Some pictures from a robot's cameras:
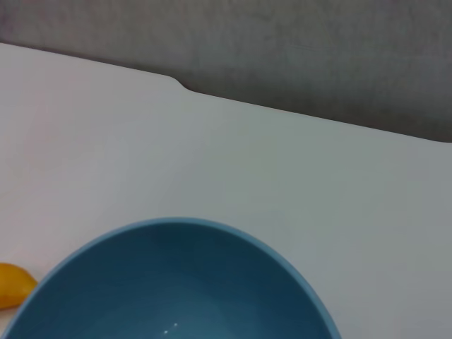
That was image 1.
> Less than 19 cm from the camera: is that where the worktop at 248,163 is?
no
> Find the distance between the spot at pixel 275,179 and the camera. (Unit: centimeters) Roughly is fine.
43
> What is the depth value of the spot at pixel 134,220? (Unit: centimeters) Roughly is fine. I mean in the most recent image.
40
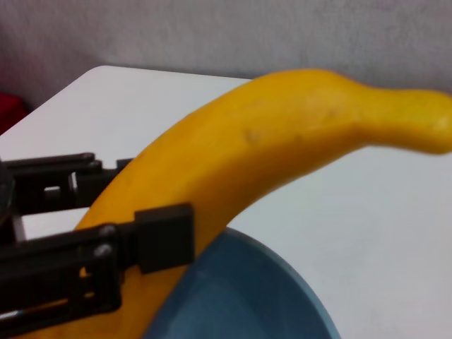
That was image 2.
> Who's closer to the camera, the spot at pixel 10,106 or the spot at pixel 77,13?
spot at pixel 77,13
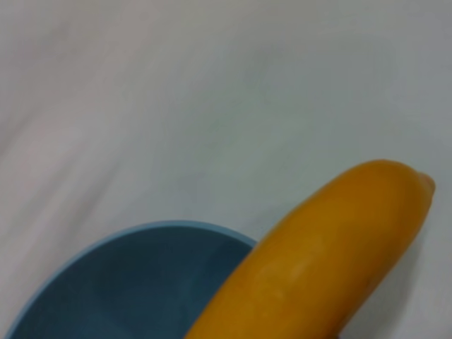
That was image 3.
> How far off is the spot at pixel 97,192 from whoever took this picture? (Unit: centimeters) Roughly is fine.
31
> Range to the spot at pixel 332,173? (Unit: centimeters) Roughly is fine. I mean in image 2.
44
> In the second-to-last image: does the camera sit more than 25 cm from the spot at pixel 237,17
yes
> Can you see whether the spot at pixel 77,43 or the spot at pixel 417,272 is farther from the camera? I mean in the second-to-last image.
spot at pixel 77,43
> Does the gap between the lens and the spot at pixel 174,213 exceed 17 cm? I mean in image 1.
yes
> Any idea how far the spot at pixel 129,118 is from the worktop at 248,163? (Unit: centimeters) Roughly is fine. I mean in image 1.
18
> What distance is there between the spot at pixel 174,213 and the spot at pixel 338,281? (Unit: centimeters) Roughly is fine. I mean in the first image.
16
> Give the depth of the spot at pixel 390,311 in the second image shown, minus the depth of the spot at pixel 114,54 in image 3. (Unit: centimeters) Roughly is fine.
-7
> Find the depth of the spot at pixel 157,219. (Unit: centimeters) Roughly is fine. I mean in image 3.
28
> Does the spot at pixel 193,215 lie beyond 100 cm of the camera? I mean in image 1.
no
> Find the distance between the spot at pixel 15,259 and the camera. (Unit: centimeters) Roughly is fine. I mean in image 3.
30
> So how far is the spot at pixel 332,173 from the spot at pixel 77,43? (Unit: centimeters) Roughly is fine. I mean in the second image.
56
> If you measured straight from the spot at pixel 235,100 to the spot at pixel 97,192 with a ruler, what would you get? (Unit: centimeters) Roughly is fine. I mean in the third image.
12
